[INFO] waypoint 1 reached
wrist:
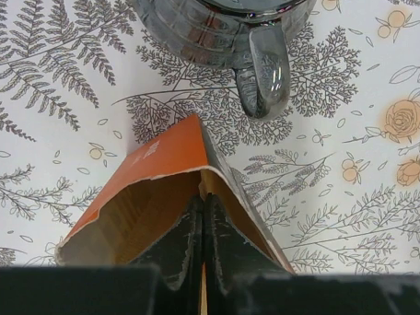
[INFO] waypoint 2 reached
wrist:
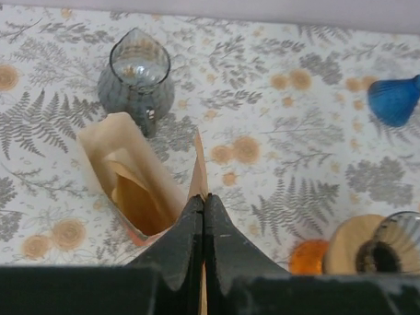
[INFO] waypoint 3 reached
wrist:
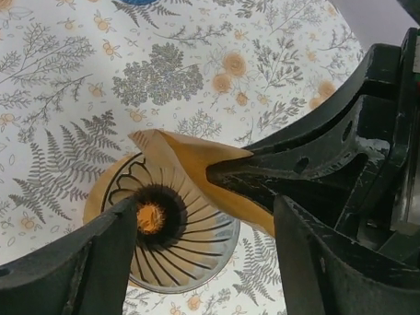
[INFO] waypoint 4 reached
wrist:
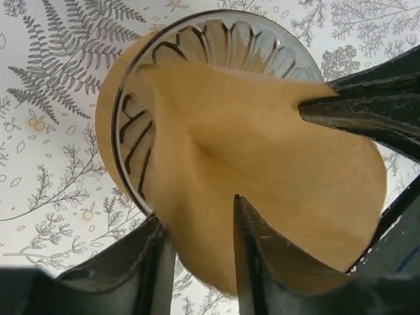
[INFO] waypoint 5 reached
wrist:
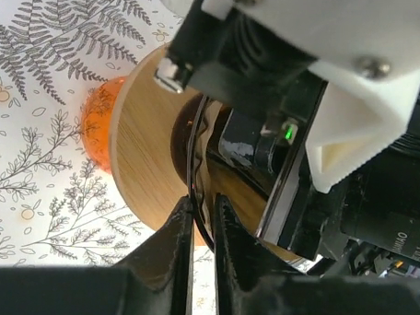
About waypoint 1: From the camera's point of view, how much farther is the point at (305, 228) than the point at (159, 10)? 3.3 in
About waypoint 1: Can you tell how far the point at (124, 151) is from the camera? 9.3 in
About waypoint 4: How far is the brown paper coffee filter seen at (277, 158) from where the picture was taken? 6.7 in
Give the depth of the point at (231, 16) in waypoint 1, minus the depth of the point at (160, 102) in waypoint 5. -1.6 in
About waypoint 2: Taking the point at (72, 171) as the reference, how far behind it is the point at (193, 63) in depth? 3.9 in
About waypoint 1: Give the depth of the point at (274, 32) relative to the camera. 5.8 in
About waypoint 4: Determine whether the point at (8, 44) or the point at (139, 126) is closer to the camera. the point at (139, 126)
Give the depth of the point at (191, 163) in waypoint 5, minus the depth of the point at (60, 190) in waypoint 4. -7.7 in
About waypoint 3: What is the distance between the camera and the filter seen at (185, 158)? 8.3 in
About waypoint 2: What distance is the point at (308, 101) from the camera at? 24.3 in
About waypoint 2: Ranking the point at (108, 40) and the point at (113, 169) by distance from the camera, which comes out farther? the point at (108, 40)
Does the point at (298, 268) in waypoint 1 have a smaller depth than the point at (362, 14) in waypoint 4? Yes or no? yes
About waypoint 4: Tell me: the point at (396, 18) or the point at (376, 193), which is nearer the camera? the point at (376, 193)
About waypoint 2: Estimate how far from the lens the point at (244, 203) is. 21.0 in
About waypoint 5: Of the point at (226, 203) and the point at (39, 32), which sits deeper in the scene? the point at (39, 32)
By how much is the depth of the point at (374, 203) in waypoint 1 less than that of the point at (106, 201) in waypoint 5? 2.3 in
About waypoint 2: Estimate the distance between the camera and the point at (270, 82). 24.0 in
